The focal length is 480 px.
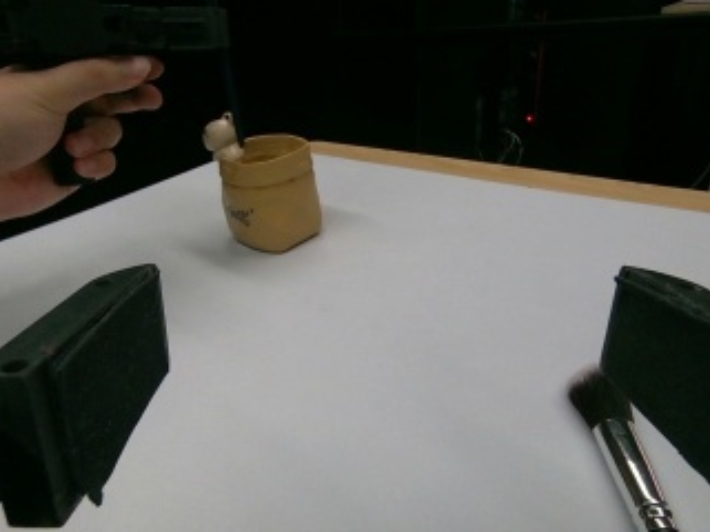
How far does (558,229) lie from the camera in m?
0.368

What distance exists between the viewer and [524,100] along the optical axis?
1.971 meters

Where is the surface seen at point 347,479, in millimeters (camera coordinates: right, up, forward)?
(-3, -88, 198)

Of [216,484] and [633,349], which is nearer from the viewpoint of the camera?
[633,349]

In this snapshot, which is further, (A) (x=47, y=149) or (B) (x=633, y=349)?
(A) (x=47, y=149)

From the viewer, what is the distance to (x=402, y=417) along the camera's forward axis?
224 millimetres

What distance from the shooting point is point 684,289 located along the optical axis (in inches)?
3.04

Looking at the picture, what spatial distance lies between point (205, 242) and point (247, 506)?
0.275m

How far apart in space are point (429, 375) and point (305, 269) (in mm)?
146

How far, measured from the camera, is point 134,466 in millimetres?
214

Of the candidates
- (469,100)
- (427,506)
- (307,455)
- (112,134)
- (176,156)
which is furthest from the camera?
(469,100)

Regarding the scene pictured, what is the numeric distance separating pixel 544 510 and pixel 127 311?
16.9 centimetres

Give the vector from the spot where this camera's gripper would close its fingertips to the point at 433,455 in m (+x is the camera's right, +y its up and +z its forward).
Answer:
(0.028, -0.073, 0.091)

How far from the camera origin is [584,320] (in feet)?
0.890

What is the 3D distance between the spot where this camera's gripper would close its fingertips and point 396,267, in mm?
235

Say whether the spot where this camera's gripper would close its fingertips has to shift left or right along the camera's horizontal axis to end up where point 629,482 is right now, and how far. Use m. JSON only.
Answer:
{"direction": "right", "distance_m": 0.092}

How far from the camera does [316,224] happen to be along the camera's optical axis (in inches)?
15.70

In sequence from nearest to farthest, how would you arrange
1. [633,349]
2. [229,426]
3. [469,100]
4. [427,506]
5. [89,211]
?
1. [633,349]
2. [427,506]
3. [229,426]
4. [89,211]
5. [469,100]

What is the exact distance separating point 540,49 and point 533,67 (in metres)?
0.069

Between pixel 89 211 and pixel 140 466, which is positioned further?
pixel 89 211

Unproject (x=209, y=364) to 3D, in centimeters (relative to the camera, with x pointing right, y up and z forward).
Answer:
(-8.3, -5.7, 27.4)

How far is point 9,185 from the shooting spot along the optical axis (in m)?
0.287

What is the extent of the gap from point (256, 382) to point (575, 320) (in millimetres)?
179

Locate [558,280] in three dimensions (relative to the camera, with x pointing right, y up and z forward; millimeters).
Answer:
(129, -9, 309)

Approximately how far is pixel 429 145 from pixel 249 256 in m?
1.304

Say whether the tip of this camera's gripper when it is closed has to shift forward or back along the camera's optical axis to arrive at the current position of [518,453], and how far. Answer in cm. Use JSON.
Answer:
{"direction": "forward", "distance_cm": 8.7}

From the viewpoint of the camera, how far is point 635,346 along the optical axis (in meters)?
0.083
